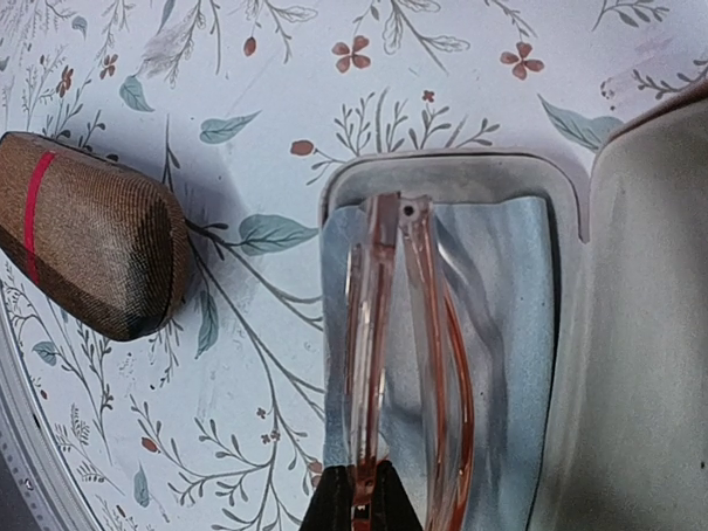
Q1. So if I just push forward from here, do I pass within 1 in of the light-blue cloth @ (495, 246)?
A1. No.

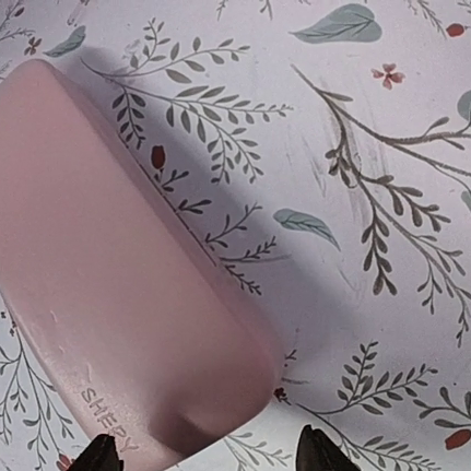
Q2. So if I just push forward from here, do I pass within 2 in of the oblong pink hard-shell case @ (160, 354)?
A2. Yes.

